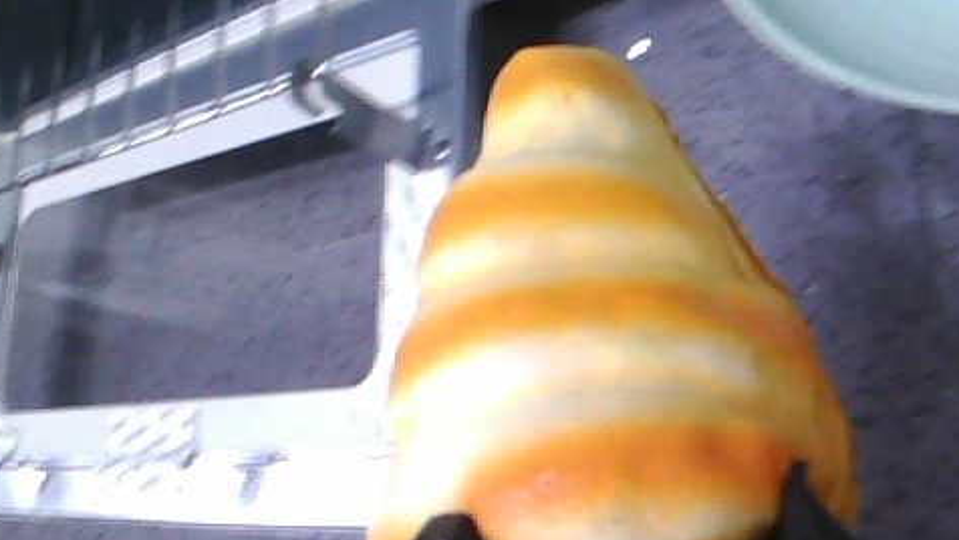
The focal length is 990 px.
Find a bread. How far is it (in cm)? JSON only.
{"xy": [611, 391], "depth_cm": 10.6}
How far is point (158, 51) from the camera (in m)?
0.39
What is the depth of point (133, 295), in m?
0.42
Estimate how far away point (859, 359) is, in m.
0.23
